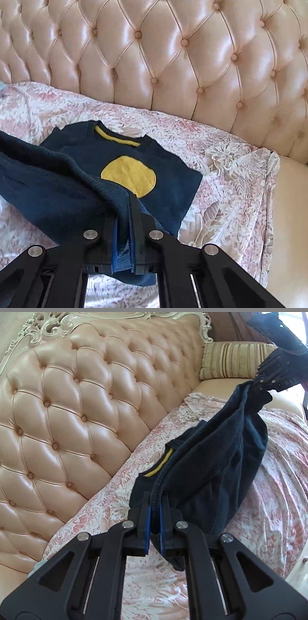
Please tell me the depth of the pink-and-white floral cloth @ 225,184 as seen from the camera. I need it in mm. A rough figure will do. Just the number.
368
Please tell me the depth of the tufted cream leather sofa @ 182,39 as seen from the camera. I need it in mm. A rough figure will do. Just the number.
389
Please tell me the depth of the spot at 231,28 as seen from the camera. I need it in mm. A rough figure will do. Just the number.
329
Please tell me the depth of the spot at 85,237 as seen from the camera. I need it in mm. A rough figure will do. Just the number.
70
